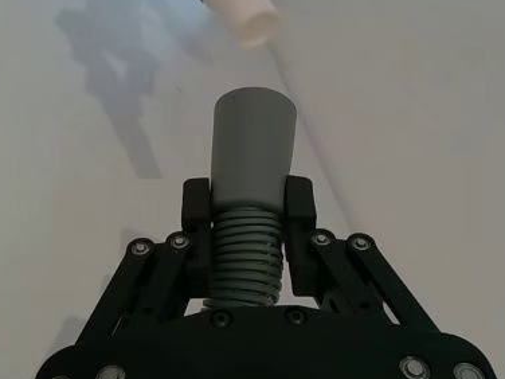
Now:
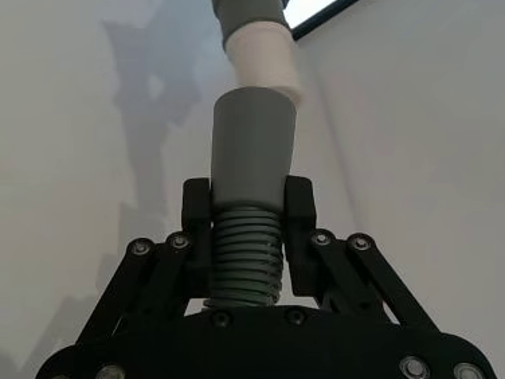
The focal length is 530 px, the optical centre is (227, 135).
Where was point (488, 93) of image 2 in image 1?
[418, 25]
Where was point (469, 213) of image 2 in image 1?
[418, 139]
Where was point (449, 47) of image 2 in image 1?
out of view
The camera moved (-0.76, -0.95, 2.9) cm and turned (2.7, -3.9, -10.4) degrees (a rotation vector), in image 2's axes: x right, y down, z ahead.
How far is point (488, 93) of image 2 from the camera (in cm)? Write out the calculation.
In image 1: (418, 25)
Lens distortion: small
With the camera's turn undone = (418, 25) rotated by (-2.7, 3.9, 10.4) degrees = (473, 88)
Shift in x = 473 - 488 = -15 px
Pixels from centre = 473 - 227 = 246 px
Depth = (focal length · move right - pixels from centre · move ahead) / shift = (530 · (-0.76) - 246 · 2.9) / (-15) = (-402.8 - 713.4) / (-15) = -1116.2 / (-15) = 74.4 cm
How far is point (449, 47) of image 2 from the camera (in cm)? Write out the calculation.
In image 1: out of view, so can't triangulate
Depth ≈ 85.7 cm
